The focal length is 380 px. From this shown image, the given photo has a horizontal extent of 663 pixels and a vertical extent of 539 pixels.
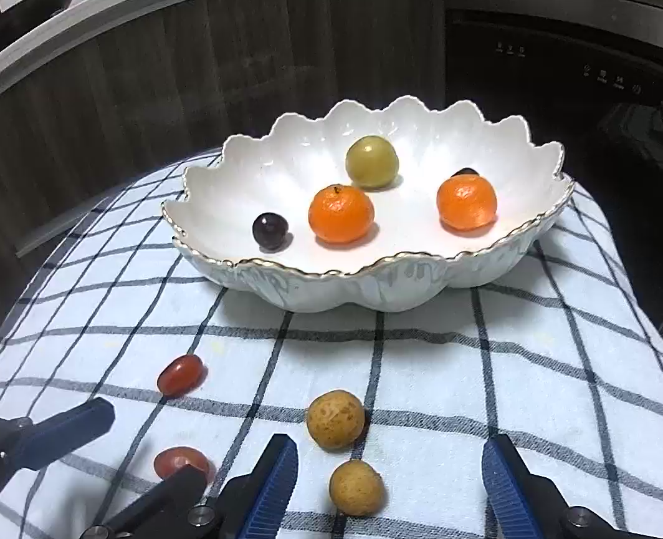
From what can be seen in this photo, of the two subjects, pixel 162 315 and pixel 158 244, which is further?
pixel 158 244

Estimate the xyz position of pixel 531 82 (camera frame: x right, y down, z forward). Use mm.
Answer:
(297, -315, 499)

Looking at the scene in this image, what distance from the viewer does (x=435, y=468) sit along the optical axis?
146mm

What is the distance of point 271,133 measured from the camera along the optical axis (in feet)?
1.21

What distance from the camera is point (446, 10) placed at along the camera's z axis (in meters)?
0.63

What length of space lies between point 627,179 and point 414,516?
1.602 feet

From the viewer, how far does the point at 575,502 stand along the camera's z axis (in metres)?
0.11

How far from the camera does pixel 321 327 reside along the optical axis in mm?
231

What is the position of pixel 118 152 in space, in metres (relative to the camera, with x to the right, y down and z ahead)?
(-0.426, -0.246, 0.655)

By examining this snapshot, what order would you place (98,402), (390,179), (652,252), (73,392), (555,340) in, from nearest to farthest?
(98,402) → (555,340) → (73,392) → (390,179) → (652,252)

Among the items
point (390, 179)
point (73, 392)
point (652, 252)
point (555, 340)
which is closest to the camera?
point (555, 340)

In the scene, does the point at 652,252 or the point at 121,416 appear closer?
the point at 121,416

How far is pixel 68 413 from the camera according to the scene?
0.14 m

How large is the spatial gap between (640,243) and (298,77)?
0.66 meters

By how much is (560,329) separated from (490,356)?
0.159 feet

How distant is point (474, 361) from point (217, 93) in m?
0.69

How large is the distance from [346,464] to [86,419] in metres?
0.12

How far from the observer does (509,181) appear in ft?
0.92

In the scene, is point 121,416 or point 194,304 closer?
point 121,416

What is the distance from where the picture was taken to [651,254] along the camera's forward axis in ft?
1.22

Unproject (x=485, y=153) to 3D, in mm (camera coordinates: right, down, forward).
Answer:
(132, -108, 312)

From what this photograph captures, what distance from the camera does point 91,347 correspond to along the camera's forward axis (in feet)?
0.83

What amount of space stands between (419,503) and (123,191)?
0.54 metres
